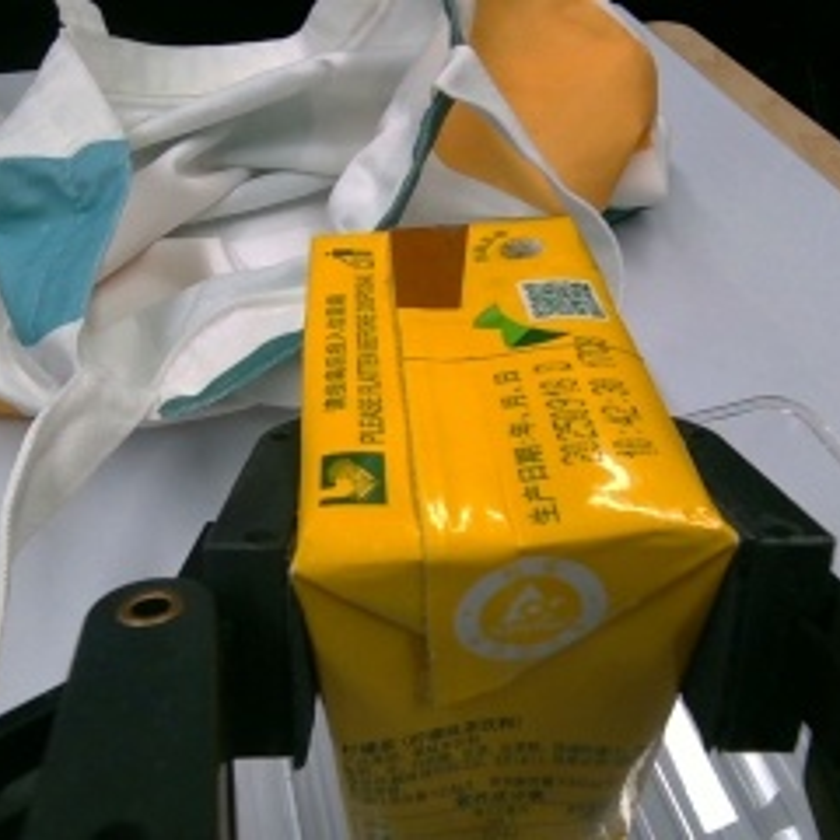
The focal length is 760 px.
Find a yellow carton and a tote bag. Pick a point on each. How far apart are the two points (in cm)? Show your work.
Yellow carton: pixel (516, 540), depth: about 6.2 cm
Tote bag: pixel (264, 141), depth: about 38.6 cm
Gap in the image plane: about 17.3 cm
Depth gap = 38.6 - 6.2 = 32.4 cm
Total distance = sqrt(gap in the image plane^2 + depth gap^2) = sqrt(17.3^2 + 32.4^2) = 36.7 cm
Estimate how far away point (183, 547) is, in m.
0.265
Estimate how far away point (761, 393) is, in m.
0.312
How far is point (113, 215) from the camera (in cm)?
26.3
